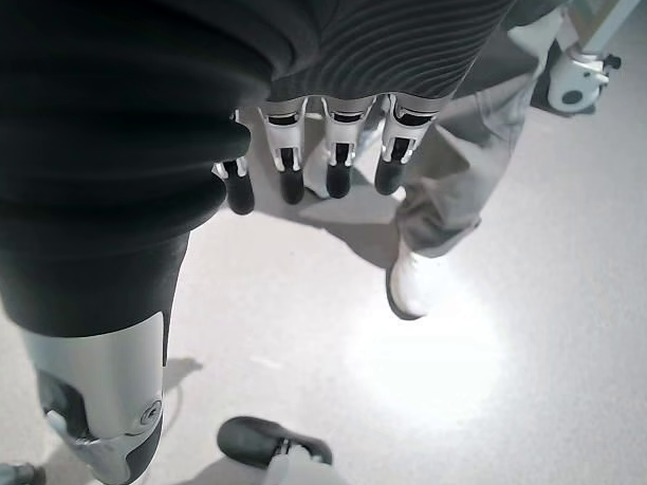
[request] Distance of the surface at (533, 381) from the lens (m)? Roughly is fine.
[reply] 0.53
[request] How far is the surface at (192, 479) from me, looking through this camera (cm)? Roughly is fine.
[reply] 49
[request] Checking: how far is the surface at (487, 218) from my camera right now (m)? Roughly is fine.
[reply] 0.63
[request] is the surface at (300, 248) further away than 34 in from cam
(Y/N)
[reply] N.
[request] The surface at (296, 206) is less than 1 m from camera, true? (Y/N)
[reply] Y.
